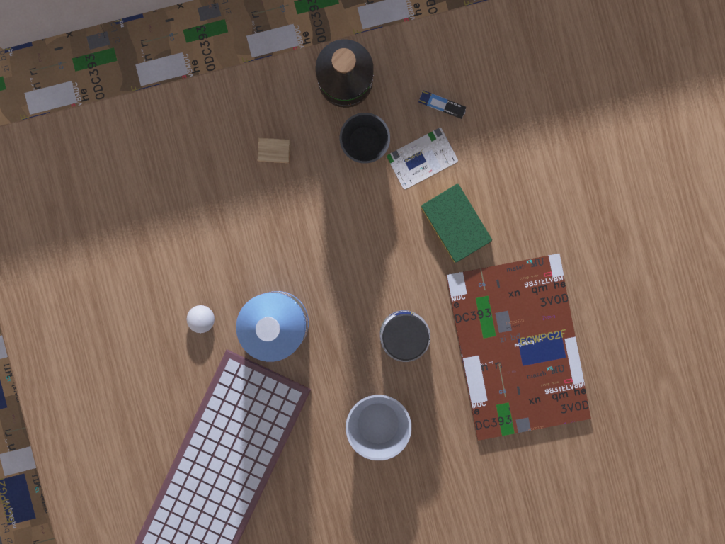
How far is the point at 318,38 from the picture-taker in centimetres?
384.6

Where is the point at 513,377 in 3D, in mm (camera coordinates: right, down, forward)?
(209, 146, 3013)

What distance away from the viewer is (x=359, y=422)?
9.917ft

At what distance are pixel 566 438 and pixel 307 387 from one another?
1.205ft

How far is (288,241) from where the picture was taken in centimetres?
302.6

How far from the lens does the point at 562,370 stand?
3013 millimetres

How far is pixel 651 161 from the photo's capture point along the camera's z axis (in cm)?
302.5

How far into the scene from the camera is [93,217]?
3026 mm

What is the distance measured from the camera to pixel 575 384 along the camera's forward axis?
3.013 metres

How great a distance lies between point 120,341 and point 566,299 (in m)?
0.622

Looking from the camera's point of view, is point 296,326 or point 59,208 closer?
point 296,326

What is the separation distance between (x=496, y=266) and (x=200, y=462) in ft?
1.613

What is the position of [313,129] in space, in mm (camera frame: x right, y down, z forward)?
(-68, -198, 3025)

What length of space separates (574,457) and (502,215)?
1.154ft

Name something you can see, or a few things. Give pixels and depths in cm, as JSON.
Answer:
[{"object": "book", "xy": [518, 346], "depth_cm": 301.3}, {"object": "cup", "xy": [378, 427], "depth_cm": 302.3}]

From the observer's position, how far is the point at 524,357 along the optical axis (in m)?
3.013

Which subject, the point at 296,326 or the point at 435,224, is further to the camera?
the point at 435,224

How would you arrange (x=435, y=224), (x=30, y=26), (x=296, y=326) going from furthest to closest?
(x=30, y=26) > (x=435, y=224) > (x=296, y=326)
